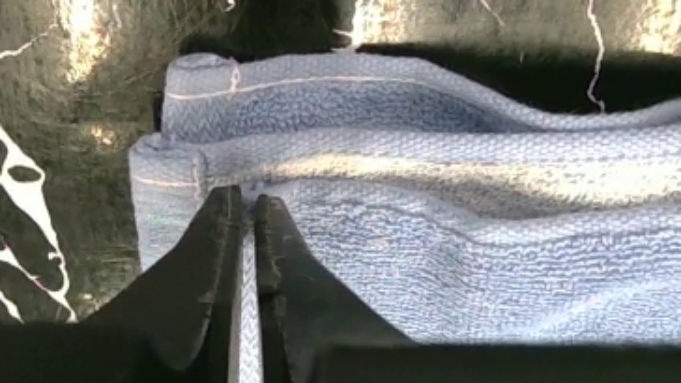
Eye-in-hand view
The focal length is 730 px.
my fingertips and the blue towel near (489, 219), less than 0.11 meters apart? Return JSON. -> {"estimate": true}
